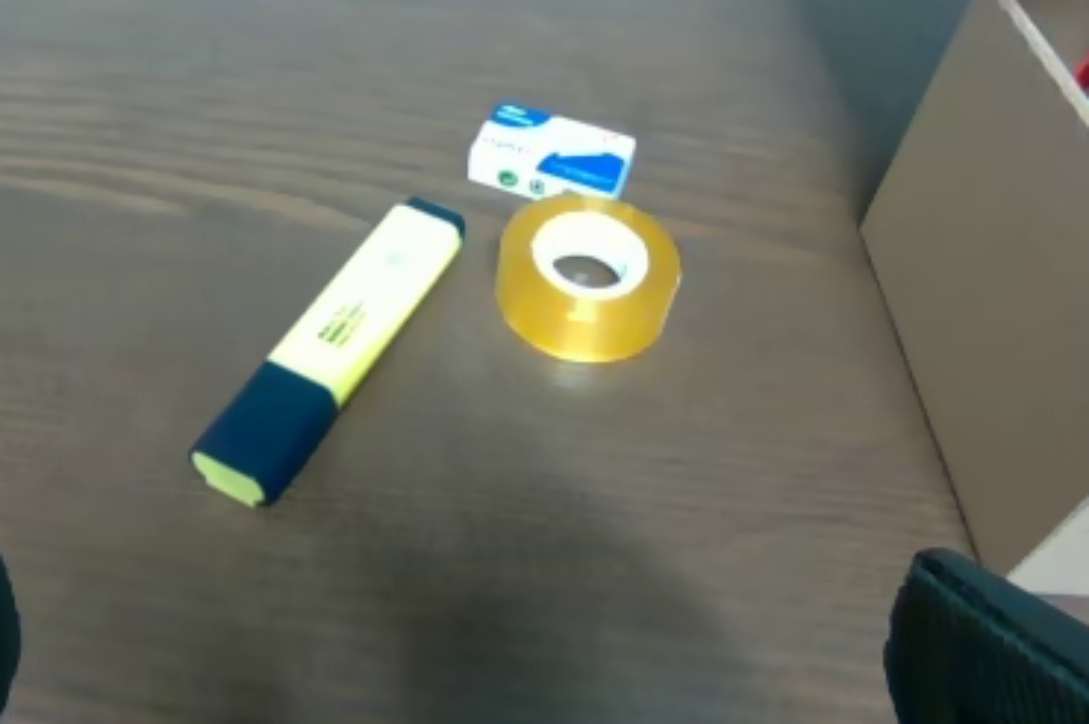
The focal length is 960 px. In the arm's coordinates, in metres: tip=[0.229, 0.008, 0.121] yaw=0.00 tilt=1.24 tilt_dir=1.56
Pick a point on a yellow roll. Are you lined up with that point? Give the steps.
Yellow roll: pixel (578, 322)
Where the gripper would land if lowered vertically: below the image
Gap right in the image ≈ 0.047 m
Gap up in the image ≈ 0.143 m
Image right, in the arm's axes = (cos(yaw), sin(yaw)) = (cos(0.00), sin(0.00)) = (1.000, 0.000)
Image up, in the arm's axes = (-sin(yaw), cos(yaw)) = (0.000, 1.000)
Move = gap right · image right + gap up · image up = 0.047 · (1.000, 0.000) + 0.143 · (0.000, 1.000) = (0.047, 0.143) m
New position = tip + move = (0.229, 0.008) + (0.047, 0.143) = (0.276, 0.151) m
Length of the move = √(0.047² + 0.143²) = 0.151 m
Lined up (within 0.02 m)? 0.151 ≥ 0.02, so no
